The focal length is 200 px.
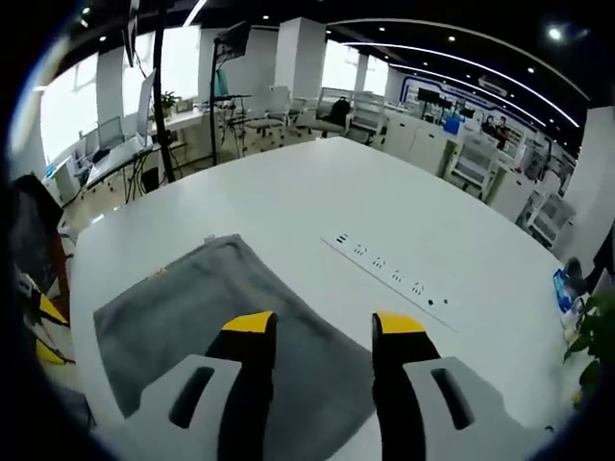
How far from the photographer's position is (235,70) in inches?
124.72

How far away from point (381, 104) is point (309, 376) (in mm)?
2783

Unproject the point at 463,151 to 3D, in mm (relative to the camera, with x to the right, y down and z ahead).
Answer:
(1656, -835, 1778)

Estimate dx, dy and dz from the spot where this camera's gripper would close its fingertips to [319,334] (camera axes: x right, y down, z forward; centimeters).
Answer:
(-0.9, 8.6, 10.6)

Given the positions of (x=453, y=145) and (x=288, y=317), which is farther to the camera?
(x=453, y=145)

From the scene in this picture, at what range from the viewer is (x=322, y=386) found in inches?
7.05

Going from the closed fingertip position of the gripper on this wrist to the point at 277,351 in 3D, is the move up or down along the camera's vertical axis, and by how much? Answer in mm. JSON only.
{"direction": "down", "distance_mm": 98}

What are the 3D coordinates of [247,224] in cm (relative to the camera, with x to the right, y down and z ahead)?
(-14.0, -0.1, 38.8)

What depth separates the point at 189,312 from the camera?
0.743 ft

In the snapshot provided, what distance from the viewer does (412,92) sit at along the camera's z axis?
4.926 m

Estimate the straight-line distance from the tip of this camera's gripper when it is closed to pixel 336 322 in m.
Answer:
0.146

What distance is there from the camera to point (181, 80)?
2.507 meters

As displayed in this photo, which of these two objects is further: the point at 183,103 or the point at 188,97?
the point at 188,97

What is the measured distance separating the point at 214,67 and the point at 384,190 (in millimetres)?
1700

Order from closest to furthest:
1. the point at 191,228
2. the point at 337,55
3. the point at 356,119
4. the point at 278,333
1. the point at 278,333
2. the point at 191,228
3. the point at 356,119
4. the point at 337,55

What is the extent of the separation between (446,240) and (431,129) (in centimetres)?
246.6

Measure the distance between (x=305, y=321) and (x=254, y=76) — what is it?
4960 mm

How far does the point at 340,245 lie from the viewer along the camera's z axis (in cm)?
36.7

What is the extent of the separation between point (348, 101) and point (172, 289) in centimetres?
276.3

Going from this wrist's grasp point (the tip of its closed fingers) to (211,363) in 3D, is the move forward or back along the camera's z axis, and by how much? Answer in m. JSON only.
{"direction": "back", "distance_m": 0.077}

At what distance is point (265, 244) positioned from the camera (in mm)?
351

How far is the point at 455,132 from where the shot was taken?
2277 mm

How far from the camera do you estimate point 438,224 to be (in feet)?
1.488

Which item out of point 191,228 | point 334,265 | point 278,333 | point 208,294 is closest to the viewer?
point 278,333

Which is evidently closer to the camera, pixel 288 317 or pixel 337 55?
pixel 288 317

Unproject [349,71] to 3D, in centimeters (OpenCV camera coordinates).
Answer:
(87.9, -430.7, 450.9)

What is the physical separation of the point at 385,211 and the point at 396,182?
191mm
